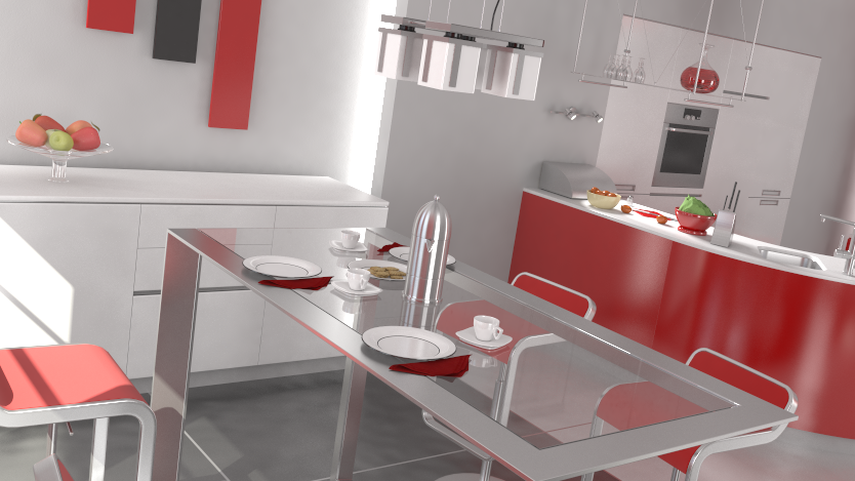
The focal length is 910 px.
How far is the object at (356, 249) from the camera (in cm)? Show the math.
Endpoints: (330, 247), (366, 247)
Actual span ≈ 11.6 cm
Apparent span = 366 - 330 = 36 px
Depth = focal length · actual span / apparent span = 910 · 11.6 / 36 = 293.2 cm
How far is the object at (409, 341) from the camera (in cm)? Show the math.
Endpoints: (362, 335), (455, 349)
Actual span ≈ 21.3 cm
Apparent span = √((455 - 362)² + (349 - 335)²) = 94 px
Depth = focal length · actual span / apparent span = 910 · 21.3 / 94 = 206.2 cm
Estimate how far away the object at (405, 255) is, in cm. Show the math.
Endpoints: (388, 252), (455, 258)
Actual span ≈ 21.6 cm
Apparent span = √((455 - 388)² + (258 - 252)²) = 67 px
Depth = focal length · actual span / apparent span = 910 · 21.6 / 67 = 293.4 cm
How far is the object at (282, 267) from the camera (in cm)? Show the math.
Endpoints: (243, 263), (321, 270)
Actual span ≈ 21.6 cm
Apparent span = √((321 - 243)² + (270 - 263)²) = 78 px
Depth = focal length · actual span / apparent span = 910 · 21.6 / 78 = 252.0 cm
